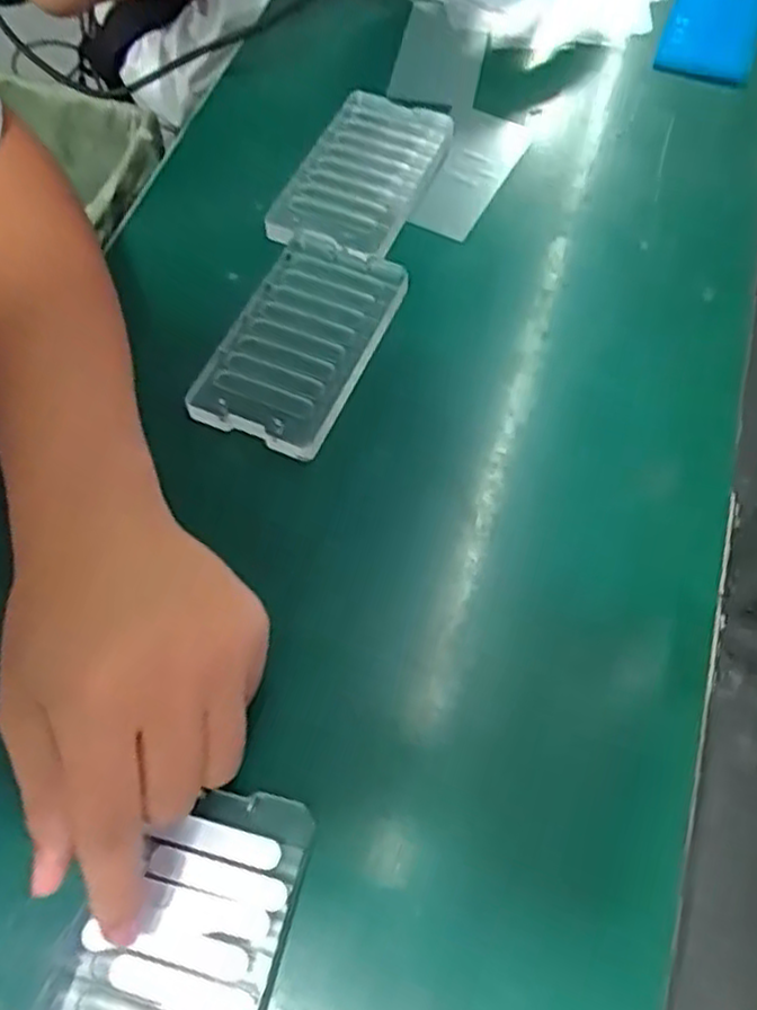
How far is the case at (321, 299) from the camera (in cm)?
42.7
